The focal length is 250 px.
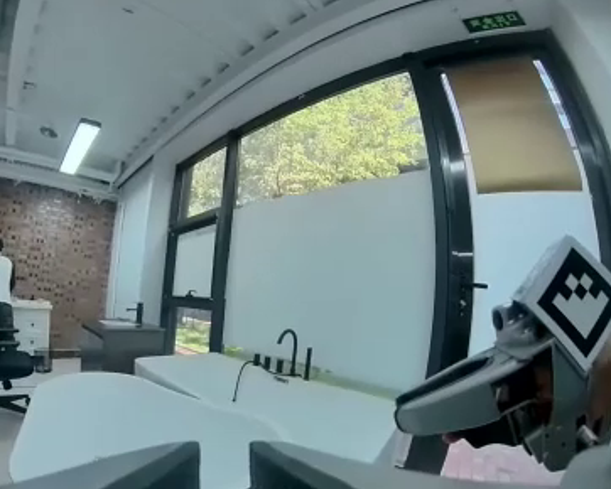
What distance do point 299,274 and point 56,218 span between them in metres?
4.423

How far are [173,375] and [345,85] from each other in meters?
2.663

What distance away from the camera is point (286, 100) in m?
2.559

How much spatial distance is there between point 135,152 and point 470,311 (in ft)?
15.195

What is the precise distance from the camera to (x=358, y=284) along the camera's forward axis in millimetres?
1779

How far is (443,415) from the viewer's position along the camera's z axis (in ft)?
0.523

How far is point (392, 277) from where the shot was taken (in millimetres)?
1674

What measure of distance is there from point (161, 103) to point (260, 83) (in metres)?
1.430

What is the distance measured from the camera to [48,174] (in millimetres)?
3096

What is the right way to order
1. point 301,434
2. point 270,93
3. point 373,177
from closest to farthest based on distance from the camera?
point 301,434 < point 373,177 < point 270,93

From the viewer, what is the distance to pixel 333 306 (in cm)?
182.9

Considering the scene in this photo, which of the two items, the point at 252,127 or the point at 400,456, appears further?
the point at 252,127

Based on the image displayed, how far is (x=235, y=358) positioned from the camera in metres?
2.160

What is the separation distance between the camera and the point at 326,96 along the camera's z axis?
2.352 m

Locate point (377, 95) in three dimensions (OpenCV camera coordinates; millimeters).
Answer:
(607, -1203, 2079)

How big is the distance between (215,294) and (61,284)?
328.8 centimetres

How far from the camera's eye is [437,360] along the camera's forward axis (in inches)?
52.16

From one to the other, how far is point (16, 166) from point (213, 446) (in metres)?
5.228

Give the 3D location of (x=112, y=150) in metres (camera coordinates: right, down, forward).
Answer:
(-2.987, -1.731, 3.469)

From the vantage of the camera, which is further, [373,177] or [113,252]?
[113,252]

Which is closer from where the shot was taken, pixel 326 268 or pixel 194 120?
pixel 326 268

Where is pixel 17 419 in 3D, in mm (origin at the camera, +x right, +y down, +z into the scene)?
(-2217, 1268, 868)

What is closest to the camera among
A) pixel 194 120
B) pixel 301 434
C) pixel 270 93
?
pixel 301 434
